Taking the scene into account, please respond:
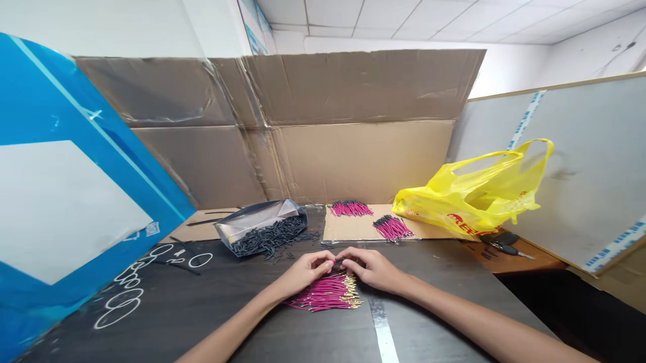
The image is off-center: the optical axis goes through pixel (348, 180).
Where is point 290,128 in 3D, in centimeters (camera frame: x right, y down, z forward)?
(-18.6, -22.1, 51.5)

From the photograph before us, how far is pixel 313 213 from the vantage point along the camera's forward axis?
60.6 cm

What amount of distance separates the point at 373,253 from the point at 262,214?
0.365 m

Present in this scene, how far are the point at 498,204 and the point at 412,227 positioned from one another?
23.1cm

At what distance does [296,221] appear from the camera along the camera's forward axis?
0.513 meters

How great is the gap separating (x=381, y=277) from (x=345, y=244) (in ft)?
0.531

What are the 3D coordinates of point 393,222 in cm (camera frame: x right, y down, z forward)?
(13.7, 16.7, 47.6)

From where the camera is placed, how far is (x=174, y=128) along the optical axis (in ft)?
1.518

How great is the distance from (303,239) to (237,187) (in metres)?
0.362

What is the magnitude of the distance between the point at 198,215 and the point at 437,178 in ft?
2.763

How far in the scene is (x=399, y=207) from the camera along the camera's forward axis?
0.562 metres

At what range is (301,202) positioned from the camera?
0.648 metres

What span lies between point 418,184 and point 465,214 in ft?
0.833

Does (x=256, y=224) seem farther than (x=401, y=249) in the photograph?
Yes

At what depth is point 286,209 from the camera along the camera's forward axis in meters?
0.533

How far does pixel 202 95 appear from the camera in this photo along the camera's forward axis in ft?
1.360

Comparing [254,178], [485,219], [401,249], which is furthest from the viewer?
[254,178]

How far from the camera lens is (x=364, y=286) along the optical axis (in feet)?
1.068

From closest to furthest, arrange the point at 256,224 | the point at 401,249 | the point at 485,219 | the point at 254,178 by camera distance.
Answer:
1. the point at 485,219
2. the point at 401,249
3. the point at 256,224
4. the point at 254,178

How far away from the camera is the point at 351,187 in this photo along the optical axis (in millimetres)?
610

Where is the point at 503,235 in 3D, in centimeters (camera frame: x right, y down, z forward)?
(44.6, 21.1, 45.6)

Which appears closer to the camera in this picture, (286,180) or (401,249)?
(401,249)
